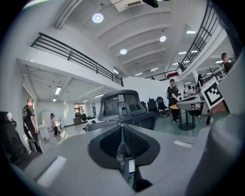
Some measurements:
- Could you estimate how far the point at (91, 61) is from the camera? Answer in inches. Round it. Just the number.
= 96
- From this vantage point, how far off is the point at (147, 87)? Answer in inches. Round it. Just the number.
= 163
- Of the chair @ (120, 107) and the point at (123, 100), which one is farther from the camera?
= point at (123, 100)
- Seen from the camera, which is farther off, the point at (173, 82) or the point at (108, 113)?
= point at (173, 82)
